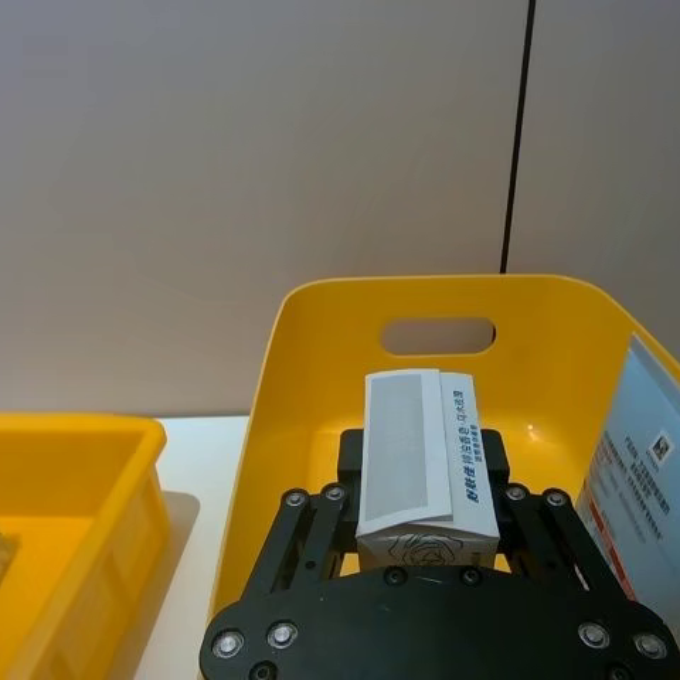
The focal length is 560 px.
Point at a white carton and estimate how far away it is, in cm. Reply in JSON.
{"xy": [428, 513], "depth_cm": 13.9}
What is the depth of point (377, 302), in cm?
36.9
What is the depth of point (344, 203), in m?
0.353
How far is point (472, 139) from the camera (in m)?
0.339
